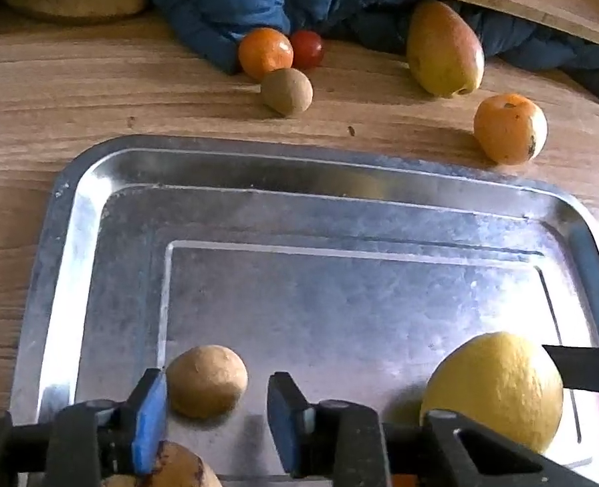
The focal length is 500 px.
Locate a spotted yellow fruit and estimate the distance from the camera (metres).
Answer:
(168, 486), 0.120 metres

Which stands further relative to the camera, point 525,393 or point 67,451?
point 525,393

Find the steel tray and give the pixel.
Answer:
(104, 229)

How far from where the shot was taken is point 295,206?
0.801ft

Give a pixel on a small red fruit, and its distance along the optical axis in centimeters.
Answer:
(306, 49), 30.2 centimeters

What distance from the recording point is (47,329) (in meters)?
0.168

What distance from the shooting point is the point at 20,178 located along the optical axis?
0.220 m

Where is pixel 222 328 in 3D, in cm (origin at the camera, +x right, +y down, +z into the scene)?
(-3.2, 3.5, 20.2)

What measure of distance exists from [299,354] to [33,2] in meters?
0.292

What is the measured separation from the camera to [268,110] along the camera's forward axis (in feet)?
0.929

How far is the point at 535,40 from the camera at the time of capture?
0.365 m

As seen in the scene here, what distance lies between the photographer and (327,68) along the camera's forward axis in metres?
0.320

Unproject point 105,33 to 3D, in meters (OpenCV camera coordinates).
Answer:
(-0.128, -0.147, 0.299)

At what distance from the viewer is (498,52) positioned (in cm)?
36.4

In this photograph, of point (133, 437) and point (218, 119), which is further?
point (218, 119)

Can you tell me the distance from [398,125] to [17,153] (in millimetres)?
225

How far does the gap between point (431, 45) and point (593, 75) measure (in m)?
0.226

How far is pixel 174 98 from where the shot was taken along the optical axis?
274 mm

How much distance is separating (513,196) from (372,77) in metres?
0.124

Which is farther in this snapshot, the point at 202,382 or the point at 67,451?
the point at 202,382

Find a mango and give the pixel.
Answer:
(443, 49)

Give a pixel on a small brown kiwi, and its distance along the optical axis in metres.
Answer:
(206, 380), 0.167 metres

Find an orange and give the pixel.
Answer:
(510, 128)
